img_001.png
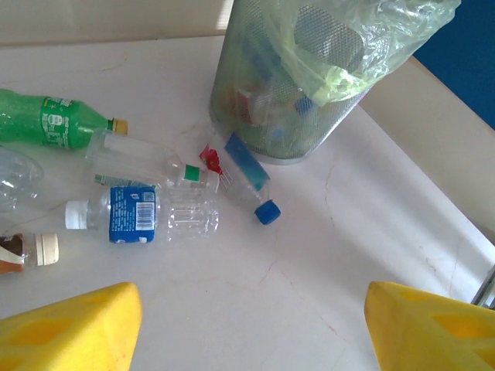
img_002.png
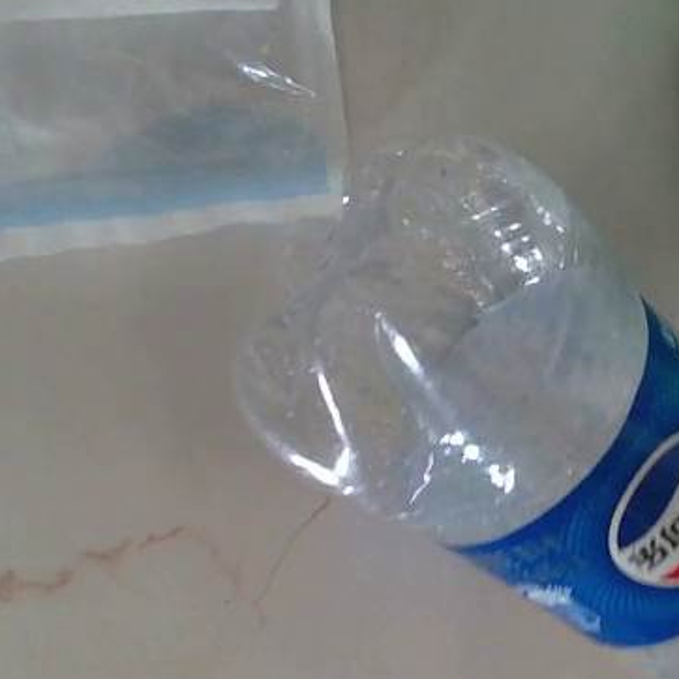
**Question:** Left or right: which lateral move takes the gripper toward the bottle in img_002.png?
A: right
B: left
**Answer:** A

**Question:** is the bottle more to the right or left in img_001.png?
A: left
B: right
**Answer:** A

